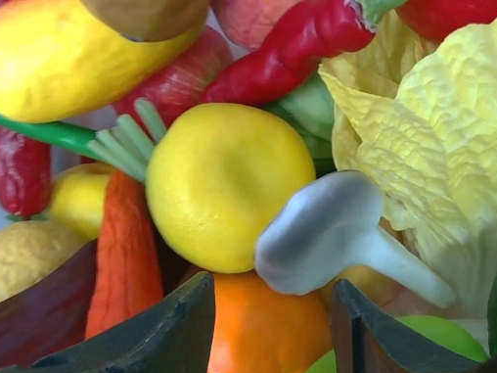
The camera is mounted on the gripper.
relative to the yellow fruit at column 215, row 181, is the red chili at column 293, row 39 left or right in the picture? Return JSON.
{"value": "right"}
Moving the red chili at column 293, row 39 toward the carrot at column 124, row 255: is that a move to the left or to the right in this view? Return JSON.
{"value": "left"}
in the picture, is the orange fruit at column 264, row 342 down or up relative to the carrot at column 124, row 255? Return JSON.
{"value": "down"}
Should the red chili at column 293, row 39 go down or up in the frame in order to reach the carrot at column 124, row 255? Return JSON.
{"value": "down"}
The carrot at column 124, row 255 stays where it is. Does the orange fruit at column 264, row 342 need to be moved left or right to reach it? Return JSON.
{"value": "left"}
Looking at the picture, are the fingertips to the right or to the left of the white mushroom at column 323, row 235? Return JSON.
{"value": "left"}
